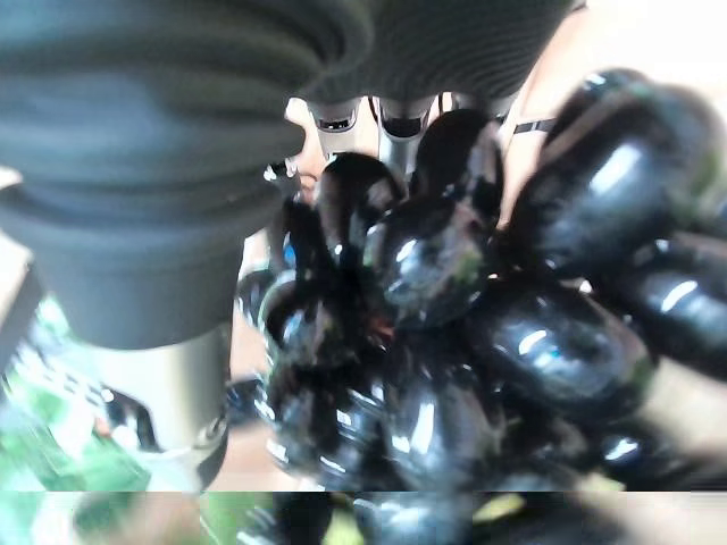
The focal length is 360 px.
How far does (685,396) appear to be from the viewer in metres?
0.066

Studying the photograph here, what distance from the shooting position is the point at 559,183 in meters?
0.069

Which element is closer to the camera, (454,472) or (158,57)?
(158,57)

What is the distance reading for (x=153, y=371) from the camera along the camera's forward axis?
0.077 m

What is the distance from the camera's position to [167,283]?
6.2 cm

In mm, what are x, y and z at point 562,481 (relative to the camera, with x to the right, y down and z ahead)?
(46, 41, 77)

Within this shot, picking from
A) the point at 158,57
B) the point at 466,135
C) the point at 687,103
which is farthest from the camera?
the point at 466,135

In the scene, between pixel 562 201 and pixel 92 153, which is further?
pixel 562 201

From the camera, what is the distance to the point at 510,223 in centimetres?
7.6

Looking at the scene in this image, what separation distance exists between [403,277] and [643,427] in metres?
0.055

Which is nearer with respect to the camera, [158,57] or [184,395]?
[158,57]

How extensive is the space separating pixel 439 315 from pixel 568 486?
0.157 ft

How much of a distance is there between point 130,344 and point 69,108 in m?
0.045

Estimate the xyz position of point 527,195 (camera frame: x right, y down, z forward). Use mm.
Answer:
(37, -19, 73)

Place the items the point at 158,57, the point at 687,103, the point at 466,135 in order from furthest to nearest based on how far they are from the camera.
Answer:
the point at 466,135, the point at 687,103, the point at 158,57

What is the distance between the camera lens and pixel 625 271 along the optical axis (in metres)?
0.068

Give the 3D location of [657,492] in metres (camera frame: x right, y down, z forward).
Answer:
(0.068, 0.044, 0.078)

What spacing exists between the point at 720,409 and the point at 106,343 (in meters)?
0.119

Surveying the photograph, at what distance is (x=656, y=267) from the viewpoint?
2.54 inches

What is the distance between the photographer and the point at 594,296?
0.227ft

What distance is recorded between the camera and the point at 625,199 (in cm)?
6.3

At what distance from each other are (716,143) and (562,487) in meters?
0.073

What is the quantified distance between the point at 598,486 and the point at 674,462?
0.015m
